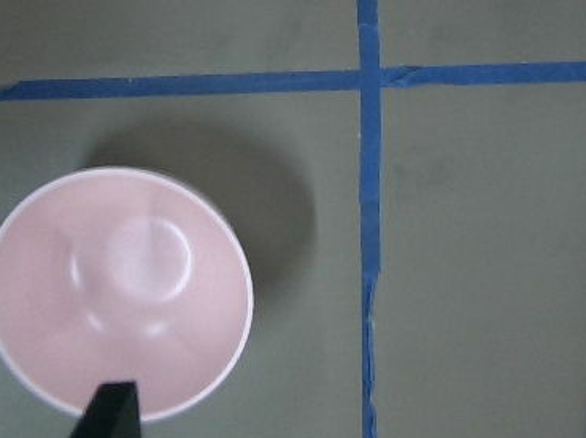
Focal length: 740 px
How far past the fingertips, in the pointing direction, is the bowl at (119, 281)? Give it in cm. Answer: 21.2
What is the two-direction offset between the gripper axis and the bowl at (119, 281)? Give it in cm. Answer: left by 10.8, down by 4.2
